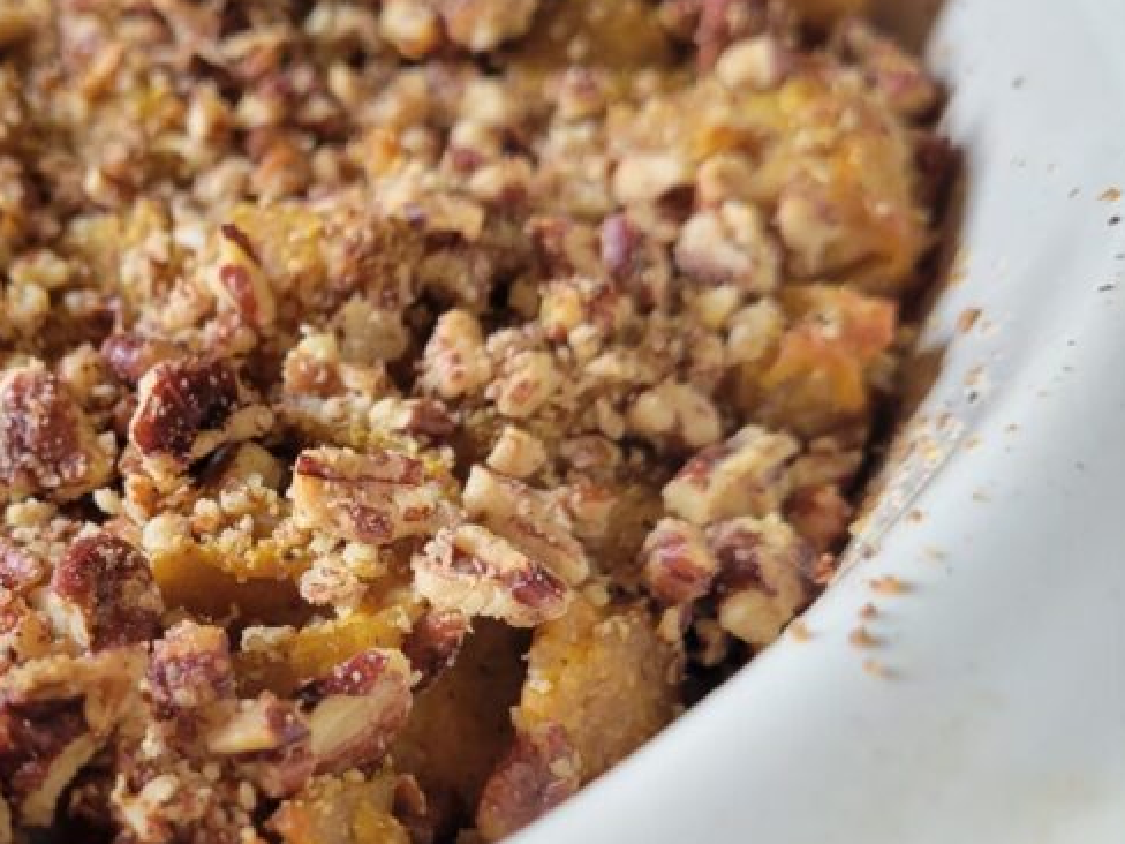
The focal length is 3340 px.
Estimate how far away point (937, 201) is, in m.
0.352
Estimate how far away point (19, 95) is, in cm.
36.7
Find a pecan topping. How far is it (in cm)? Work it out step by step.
Location: (365, 494)
Edge pixels: (291, 483), (443, 506)
Size in the image = √((443 − 291)² + (506 − 483)²) = 154 px
True size ≈ 1.4 cm
Distance = focal length × true size / size in the image = 3340 × 1.4 / 154 = 30.4 cm
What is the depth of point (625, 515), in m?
0.321
